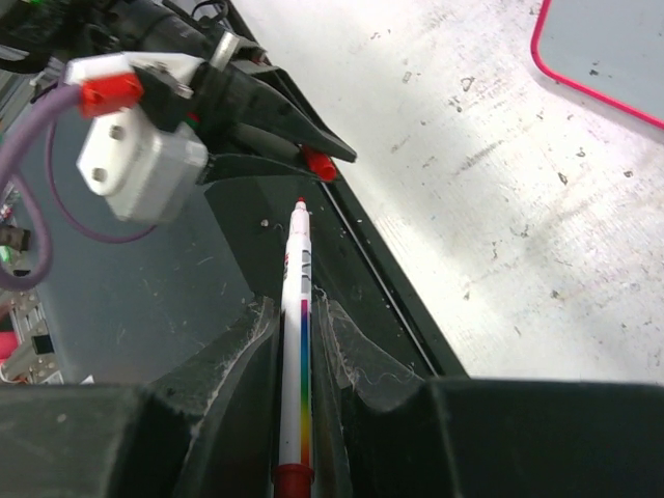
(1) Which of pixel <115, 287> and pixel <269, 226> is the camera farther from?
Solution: Pixel <115, 287> is further away.
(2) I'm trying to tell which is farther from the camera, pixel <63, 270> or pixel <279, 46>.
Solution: Pixel <63, 270> is the more distant one.
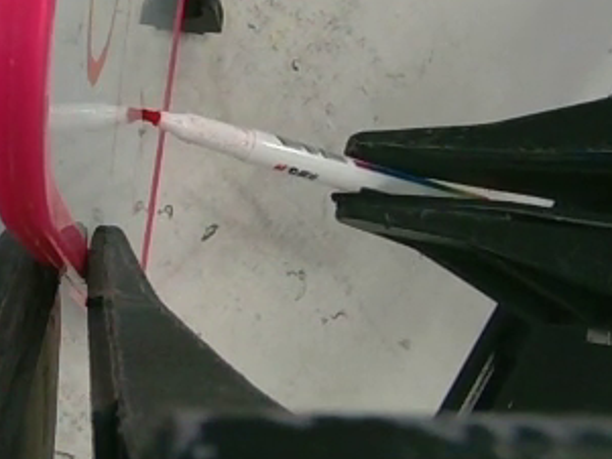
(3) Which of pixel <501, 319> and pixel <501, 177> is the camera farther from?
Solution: Pixel <501, 319> is further away.
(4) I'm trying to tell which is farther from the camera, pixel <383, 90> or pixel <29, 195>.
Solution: Pixel <383, 90> is the more distant one.
